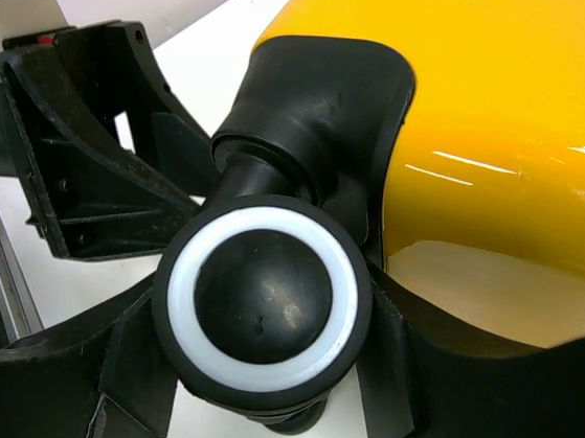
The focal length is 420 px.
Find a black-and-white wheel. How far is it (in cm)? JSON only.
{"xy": [262, 303], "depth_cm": 9.6}
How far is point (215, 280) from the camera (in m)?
0.099
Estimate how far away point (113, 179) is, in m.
0.192
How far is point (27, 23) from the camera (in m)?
0.186
